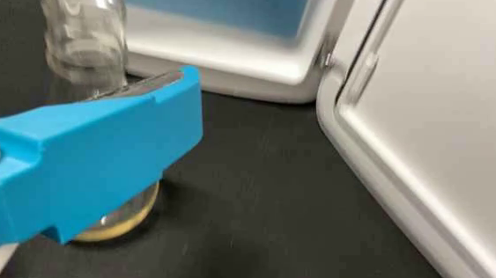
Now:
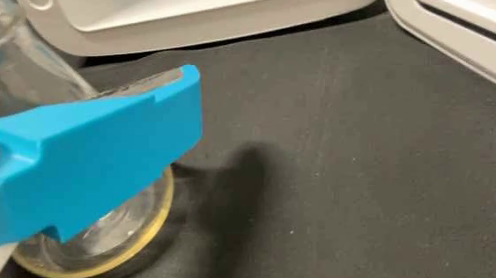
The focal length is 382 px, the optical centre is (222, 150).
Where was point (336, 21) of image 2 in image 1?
[281, 105]
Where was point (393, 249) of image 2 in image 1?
[287, 264]
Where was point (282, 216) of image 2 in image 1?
[226, 230]
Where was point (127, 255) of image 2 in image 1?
[119, 230]
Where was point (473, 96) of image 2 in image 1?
[350, 186]
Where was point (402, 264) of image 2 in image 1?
[290, 274]
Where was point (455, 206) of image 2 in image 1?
[325, 248]
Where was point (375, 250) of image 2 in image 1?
[278, 263]
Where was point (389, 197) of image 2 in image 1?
[291, 234]
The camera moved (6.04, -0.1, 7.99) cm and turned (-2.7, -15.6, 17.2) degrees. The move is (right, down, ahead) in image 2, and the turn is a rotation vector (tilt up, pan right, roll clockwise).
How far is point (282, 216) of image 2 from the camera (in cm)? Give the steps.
Match in image 1: (226, 230)
Lens distortion: small
Without the rotation = (226, 230) rotated by (2.7, 15.6, -17.2) degrees = (353, 194)
Parallax in x = 353 - 282 = 71 px
Pixels from centre = 353 - 222 = 131 px
Depth = (focal length * move right - pixels from centre * move ahead) / parallax = (382 * 6.04 - 131 * 7.99) / 71 = (2307.28 - 1046.69) / 71 = 1260.59 / 71 = 17.8 cm
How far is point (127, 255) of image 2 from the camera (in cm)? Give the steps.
Match in image 1: (119, 230)
Lens distortion: small
Without the rotation = (119, 230) rotated by (2.7, 15.6, -17.2) degrees = (249, 220)
Parallax in x = 249 - 127 = 122 px
Pixels from centre = 249 - 222 = 27 px
Depth = (focal length * move right - pixels from centre * move ahead) / parallax = (382 * 6.04 - 27 * 7.99) / 122 = (2307.28 - 215.73) / 122 = 2091.55 / 122 = 17.1 cm
